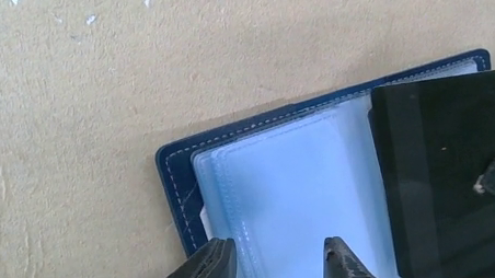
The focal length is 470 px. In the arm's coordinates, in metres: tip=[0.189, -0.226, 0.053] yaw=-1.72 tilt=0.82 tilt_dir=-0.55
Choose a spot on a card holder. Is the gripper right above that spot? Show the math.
Card holder: at (232, 166)
Going straight down, the gripper lands at: (247, 226)
Error right in the picture ≈ -0.006 m
Error up in the picture ≈ 0.023 m
Picture right, in the arm's axes = (cos(yaw), sin(yaw)) = (cos(-1.72), sin(-1.72)) = (-0.149, -0.989)
Picture up, in the arm's axes = (-sin(yaw), cos(yaw)) = (0.989, -0.149)
Move = error right × picture right + error up × picture up = -0.006 × (-0.149, -0.989) + 0.023 × (0.989, -0.149) = (0.024, 0.003) m
Target = tip + move = (0.189, -0.226) + (0.024, 0.003) = (0.213, -0.223) m
Distance to move = √(0.024² + 0.003²) = 0.024 m
Lined up (within 0.02 m)? 0.024 ≥ 0.02, so no
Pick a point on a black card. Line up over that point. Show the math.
Black card: at (445, 125)
Going straight down, the gripper lands at: (247, 226)
Error right in the picture ≈ 0.069 m
Error up in the picture ≈ 0.039 m
Picture right, in the arm's axes = (cos(yaw), sin(yaw)) = (cos(-1.72), sin(-1.72)) = (-0.149, -0.989)
Picture up, in the arm's axes = (-sin(yaw), cos(yaw)) = (0.989, -0.149)
Move = error right × picture right + error up × picture up = 0.069 × (-0.149, -0.989) + 0.039 × (0.989, -0.149) = (0.028, -0.074) m
Target = tip + move = (0.189, -0.226) + (0.028, -0.074) = (0.217, -0.300) m
Distance to move = √(0.028² + (-0.074)²) = 0.079 m
Lined up to begin with (within 0.02 m)? 0.079 ≥ 0.02, so no
